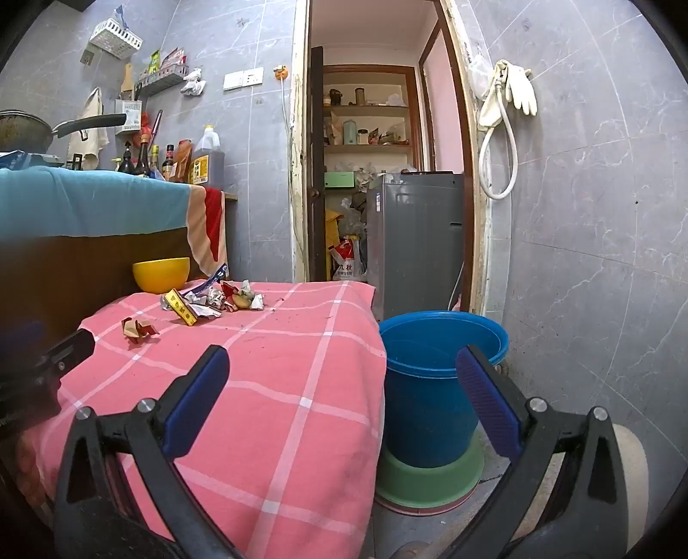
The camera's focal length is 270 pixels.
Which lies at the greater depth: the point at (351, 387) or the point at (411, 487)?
The point at (411, 487)
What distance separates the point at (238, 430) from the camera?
Roughly 0.157 meters
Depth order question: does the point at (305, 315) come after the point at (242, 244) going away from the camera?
No
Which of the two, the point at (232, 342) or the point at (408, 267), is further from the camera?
The point at (408, 267)
